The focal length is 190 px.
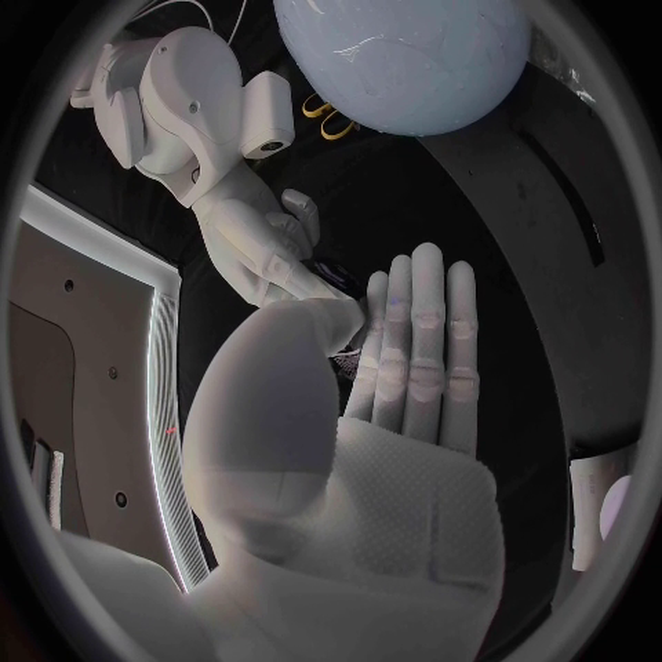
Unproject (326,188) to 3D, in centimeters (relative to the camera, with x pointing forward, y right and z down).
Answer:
(70.7, -3.2, -49.3)

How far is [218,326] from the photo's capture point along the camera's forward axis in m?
0.902

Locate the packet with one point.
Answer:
(331, 280)

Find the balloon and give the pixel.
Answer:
(402, 57)

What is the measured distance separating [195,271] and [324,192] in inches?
42.62

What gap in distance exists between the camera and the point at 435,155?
0.238 m

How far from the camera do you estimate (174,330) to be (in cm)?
113.2

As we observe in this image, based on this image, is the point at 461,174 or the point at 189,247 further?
the point at 189,247

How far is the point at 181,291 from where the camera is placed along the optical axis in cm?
121.1

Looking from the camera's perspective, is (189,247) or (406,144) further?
(189,247)

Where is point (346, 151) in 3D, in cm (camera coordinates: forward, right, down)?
(69.4, 5.9, -65.9)

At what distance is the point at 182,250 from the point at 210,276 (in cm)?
51.7

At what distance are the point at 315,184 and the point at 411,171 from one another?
41.5cm

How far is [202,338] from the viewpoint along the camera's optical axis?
97.0 centimetres

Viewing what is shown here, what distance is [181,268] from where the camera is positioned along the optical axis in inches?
49.73

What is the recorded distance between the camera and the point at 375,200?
610 mm

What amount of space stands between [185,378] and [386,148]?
5.083ft

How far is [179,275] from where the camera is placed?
1.250 m

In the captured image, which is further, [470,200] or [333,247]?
[333,247]
